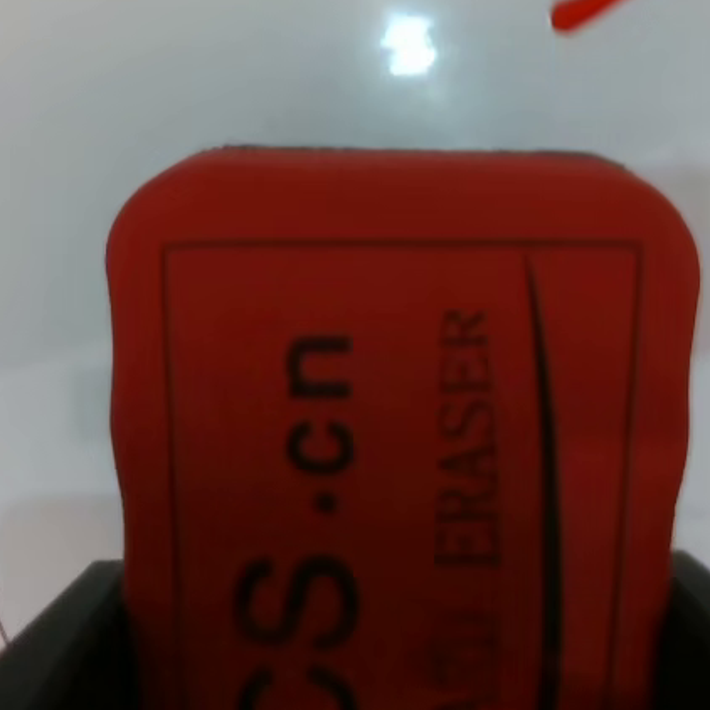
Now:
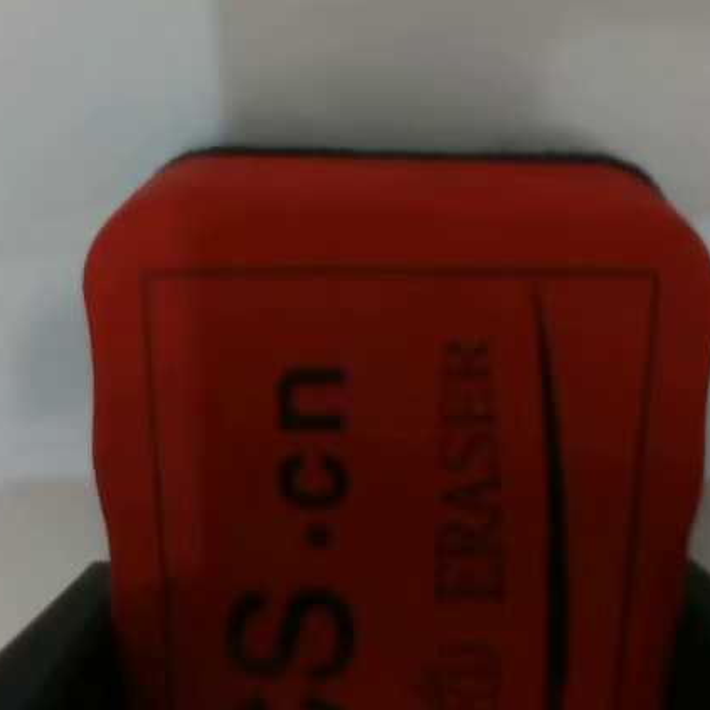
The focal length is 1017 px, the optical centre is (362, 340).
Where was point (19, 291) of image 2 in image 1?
hidden
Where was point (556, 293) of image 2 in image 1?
moved
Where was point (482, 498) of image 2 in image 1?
moved
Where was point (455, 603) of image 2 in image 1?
moved
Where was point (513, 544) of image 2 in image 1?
moved
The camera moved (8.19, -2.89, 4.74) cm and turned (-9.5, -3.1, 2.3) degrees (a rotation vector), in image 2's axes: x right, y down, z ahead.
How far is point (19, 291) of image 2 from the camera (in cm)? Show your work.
Match in image 1: hidden, so can't triangulate
Estimated depth ~ 10.8 cm
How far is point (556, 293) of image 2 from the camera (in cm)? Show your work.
Match in image 1: it moved, so can't triangulate
Estimated depth ~ 8.6 cm
